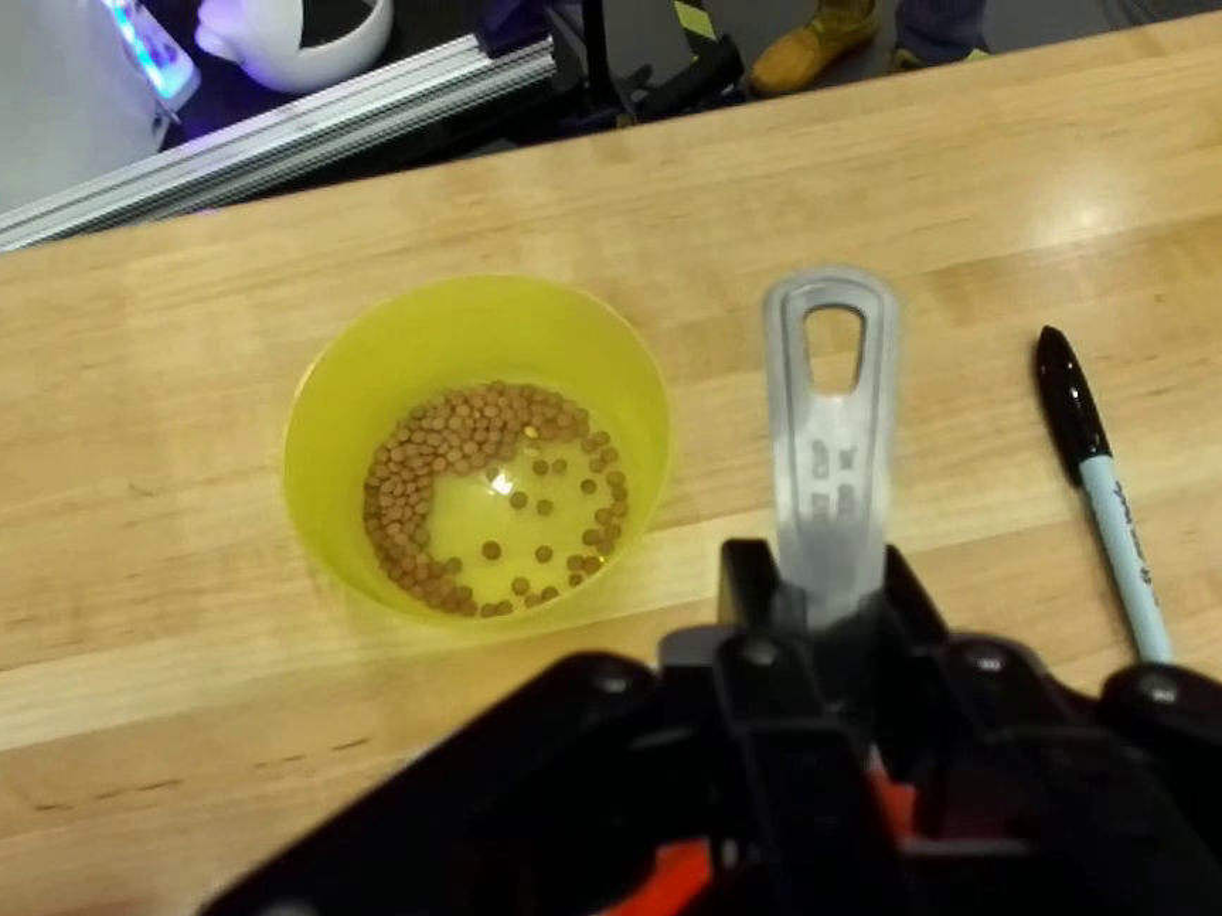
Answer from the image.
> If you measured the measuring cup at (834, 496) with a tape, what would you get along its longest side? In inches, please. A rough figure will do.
2in
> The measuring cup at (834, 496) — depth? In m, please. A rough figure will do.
0.15m
